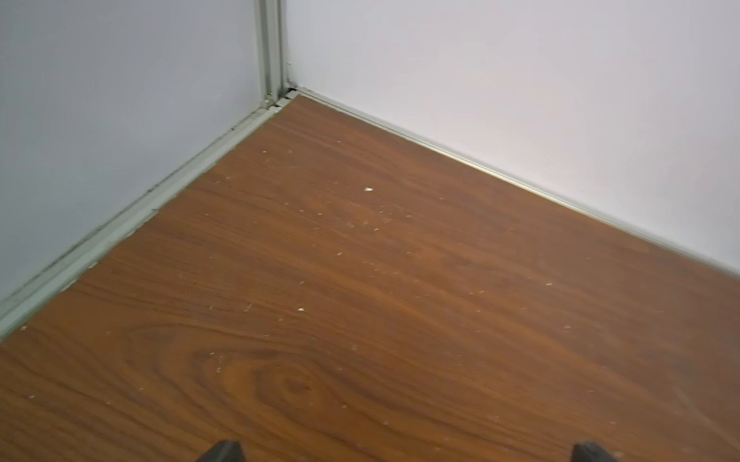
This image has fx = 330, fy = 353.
Q: Estimate the camera's range to the spot at pixel column 239, row 458. I need it in cm.
A: about 9.0 cm
Q: If I'm looking through this camera, how far away is the spot at pixel column 133, row 17? I need it in cm.
A: about 31.8 cm
Q: From the camera's point of view, is the spot at pixel column 31, row 415 or the spot at pixel column 61, row 136 farther away?
A: the spot at pixel column 61, row 136
Q: Estimate how far from the lens the spot at pixel column 551, row 184 is. I need it in cm.
A: about 49.1 cm
Q: Need to know the nearer one: the spot at pixel column 448, row 55 or the spot at pixel column 658, row 392.
A: the spot at pixel column 658, row 392
Q: Judging from the image, how far is the spot at pixel column 658, row 392 from the spot at pixel column 448, row 55? I need it in cm.
A: about 45.1 cm
